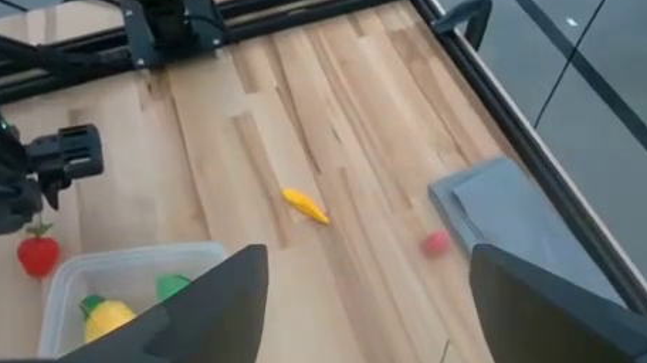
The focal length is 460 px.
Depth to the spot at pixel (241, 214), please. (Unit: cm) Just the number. 53.8
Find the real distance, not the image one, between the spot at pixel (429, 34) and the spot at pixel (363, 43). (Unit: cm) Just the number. 10.0
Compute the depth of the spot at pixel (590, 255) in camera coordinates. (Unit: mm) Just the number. 498
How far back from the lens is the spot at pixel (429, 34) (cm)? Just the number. 68.3
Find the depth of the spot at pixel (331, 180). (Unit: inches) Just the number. 22.0
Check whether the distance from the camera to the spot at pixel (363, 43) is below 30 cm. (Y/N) N
